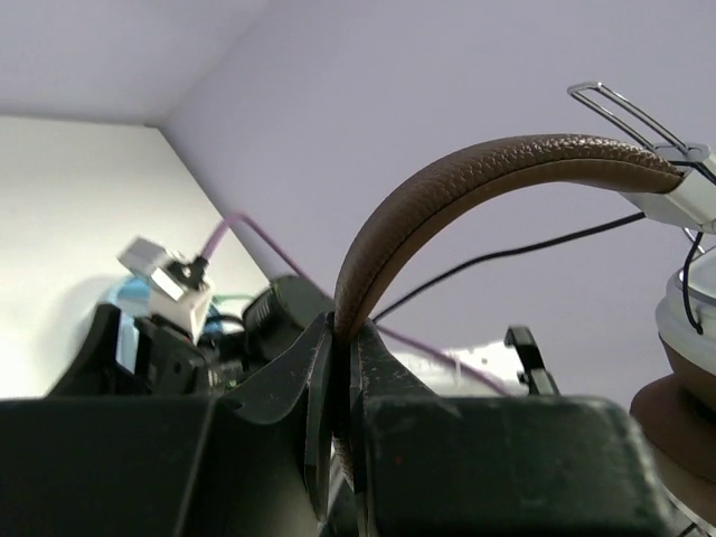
Operator: nearer the camera? the surface at [97, 30] or the surface at [44, 394]
Robot: The surface at [44, 394].
Operator: how about the surface at [514, 354], is it farther than 0.9 m from the camera
Robot: No.
Operator: The surface at [243, 367] nearer to the lens than the surface at [539, 288]?
Robot: Yes.
